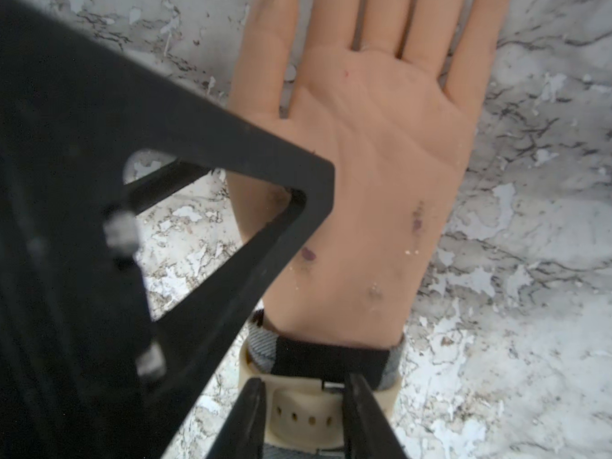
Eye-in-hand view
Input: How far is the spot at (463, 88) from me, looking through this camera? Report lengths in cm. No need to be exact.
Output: 10 cm
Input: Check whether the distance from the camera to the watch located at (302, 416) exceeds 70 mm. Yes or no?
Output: yes
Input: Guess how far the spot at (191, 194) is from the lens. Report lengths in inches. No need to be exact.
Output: 6 in
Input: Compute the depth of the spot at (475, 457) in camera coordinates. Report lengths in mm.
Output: 148 mm
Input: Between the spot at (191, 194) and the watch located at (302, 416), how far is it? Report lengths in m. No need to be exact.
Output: 0.10 m
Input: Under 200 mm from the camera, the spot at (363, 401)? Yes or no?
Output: yes
